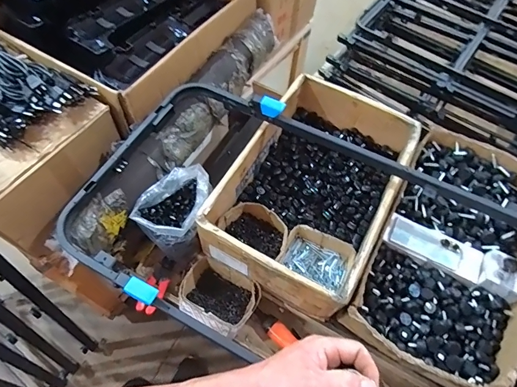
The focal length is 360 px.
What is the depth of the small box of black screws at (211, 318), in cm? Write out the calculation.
Edge pixels: (184, 276), (251, 315)
Real span ≈ 17.6 cm
Apparent span = √((251 - 184)² + (315 - 276)²) = 78 px
Distance from the camera = focal length × real span / apparent span = 360 × 17.6 / 78 = 81.2 cm
